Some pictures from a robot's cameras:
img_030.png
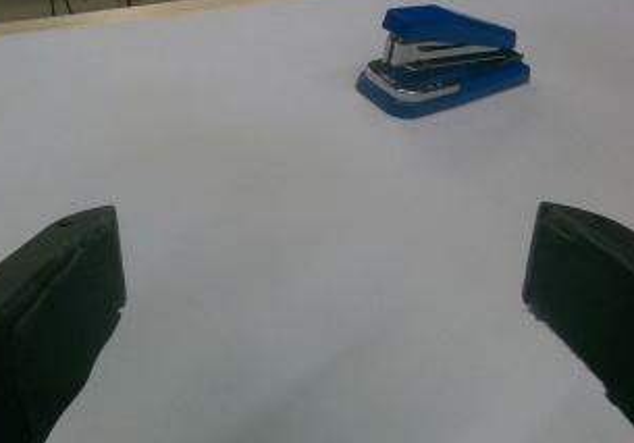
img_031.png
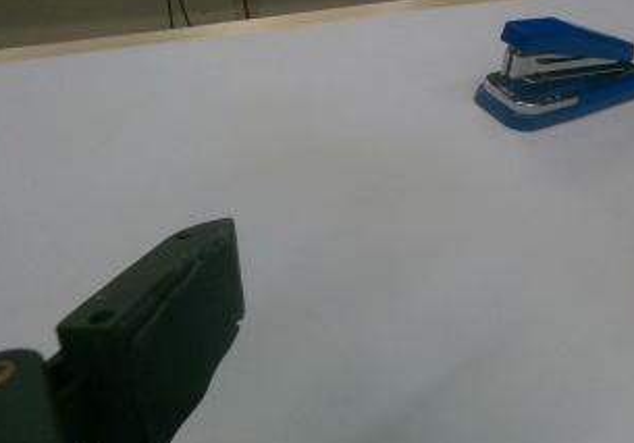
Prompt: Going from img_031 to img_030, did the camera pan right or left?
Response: right

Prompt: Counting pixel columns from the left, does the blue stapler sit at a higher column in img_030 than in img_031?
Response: no

